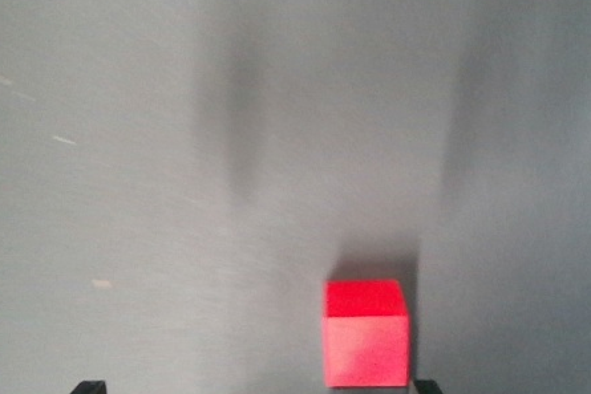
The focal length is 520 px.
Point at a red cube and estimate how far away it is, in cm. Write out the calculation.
Location: (365, 316)
Opposite edges: (323, 333), (409, 333)
Span in pixels = 409 - 323 = 86 px
Actual span ≈ 3.2 cm
Distance = focal length * actual span / span in pixels = 520 * 3.2 / 86 = 19.3 cm
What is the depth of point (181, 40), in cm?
20.8
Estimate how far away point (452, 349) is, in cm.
24.4
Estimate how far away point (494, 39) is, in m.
0.20
